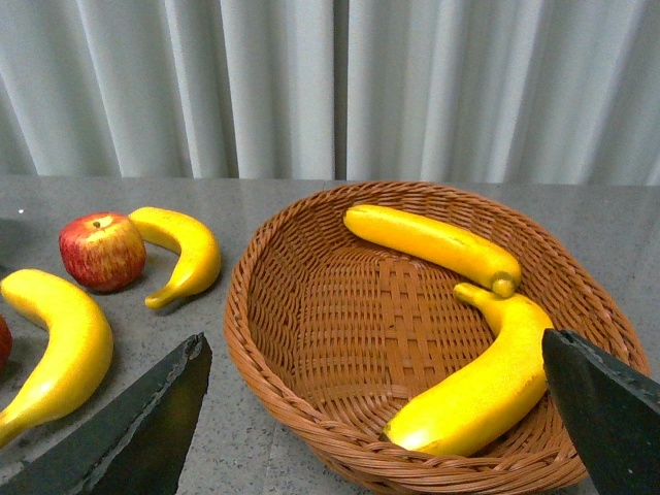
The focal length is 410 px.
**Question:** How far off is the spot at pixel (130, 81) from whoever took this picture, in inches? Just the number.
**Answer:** 23.8

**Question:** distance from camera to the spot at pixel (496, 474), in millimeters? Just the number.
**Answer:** 165

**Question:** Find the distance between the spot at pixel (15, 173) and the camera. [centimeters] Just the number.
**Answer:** 70.2

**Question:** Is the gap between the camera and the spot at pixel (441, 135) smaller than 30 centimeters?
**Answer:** No.

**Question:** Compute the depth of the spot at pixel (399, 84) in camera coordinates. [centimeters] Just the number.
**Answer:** 60.0

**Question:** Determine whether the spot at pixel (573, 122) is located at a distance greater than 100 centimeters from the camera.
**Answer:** No.

